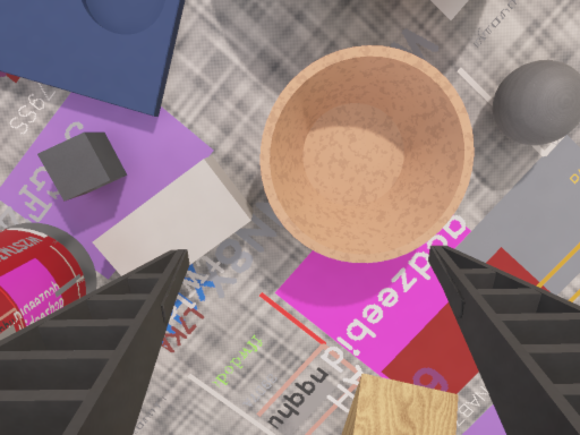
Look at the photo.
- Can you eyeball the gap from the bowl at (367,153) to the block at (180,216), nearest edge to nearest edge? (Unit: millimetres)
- ~17 mm
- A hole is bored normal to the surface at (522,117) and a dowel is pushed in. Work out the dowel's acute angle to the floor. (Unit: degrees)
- ~37 deg
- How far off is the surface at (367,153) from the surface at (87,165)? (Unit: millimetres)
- ~146 mm
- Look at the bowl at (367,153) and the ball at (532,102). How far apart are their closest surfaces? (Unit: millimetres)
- ~29 mm
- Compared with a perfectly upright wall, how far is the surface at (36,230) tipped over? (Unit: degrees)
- ~0 deg
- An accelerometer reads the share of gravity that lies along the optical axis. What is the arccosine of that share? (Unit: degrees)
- ~12 deg
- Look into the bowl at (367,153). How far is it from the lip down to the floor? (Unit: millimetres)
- ~35 mm
